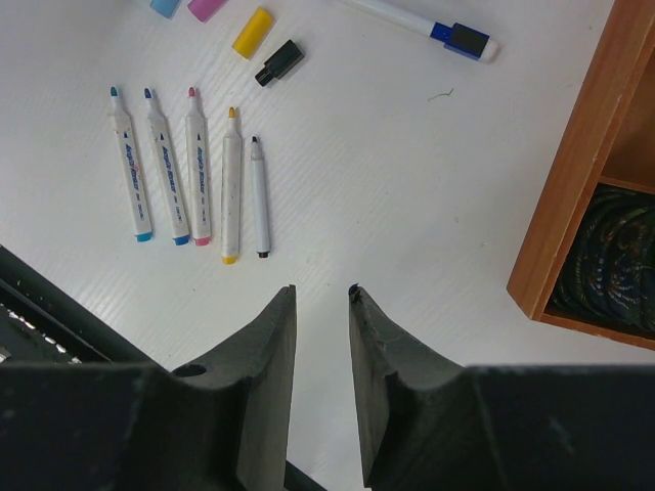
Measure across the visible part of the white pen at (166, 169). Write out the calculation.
Physical size ≈ 11.2 cm
Edges: (149, 89), (183, 244)
Size in pixels = sqrt((183 - 149)^2 + (244 - 89)^2) = 159 px
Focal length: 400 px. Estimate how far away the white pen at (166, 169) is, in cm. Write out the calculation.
Depth = focal length * physical size / size in pixels = 400 * 11.2 / 159 = 28.2 cm
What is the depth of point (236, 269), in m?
0.308
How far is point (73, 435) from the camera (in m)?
0.031
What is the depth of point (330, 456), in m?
0.348
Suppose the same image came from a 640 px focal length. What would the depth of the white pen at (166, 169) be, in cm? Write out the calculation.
Depth = focal length * physical size / size in pixels = 640 * 11.2 / 159 = 45.1 cm
